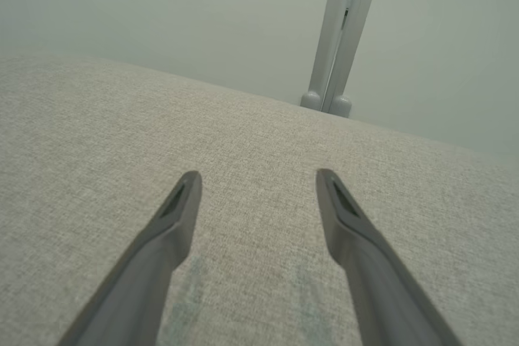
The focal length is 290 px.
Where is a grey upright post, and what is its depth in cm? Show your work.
Position in the image: (335, 32)
Endpoints: (322, 20), (363, 30)
Size in the image = √((363 - 322)² + (30 - 20)²) = 42 px
Actual size ≈ 7.0 cm
Depth = focal length · actual size / size in the image = 290 · 7.0 / 42 = 48.3 cm
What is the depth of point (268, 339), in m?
0.108
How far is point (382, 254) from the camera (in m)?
0.074
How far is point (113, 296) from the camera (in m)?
0.063
